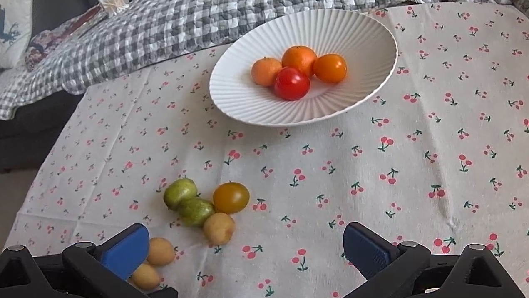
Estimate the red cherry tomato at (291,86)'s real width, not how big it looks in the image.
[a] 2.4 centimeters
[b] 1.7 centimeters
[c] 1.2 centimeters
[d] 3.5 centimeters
d
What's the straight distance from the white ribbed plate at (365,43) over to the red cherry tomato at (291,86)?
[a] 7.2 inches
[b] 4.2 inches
b
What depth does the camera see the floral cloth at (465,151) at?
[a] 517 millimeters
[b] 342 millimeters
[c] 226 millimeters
c
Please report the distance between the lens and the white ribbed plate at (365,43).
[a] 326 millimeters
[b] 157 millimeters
a
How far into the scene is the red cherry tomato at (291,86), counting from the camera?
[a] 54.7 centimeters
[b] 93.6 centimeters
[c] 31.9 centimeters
c
